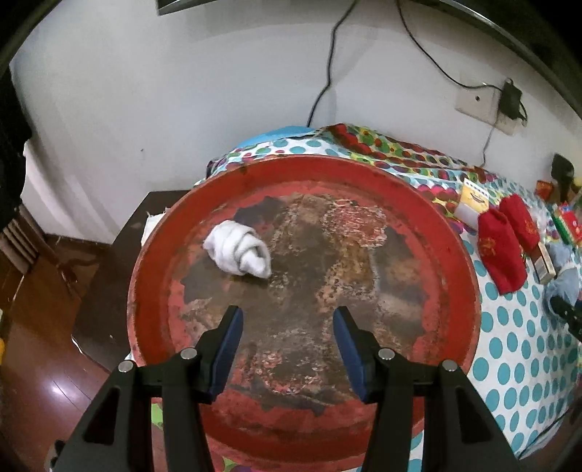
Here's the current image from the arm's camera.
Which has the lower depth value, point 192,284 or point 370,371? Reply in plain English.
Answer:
For point 192,284 versus point 370,371, closer to the camera is point 370,371.
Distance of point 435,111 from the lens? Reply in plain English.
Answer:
Point 435,111 lies at roughly 0.290 metres from the camera.
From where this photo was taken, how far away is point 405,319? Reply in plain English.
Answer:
The estimated depth of point 405,319 from the camera is 0.172 metres.
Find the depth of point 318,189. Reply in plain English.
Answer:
In this image, the depth of point 318,189 is roughly 0.287 metres.
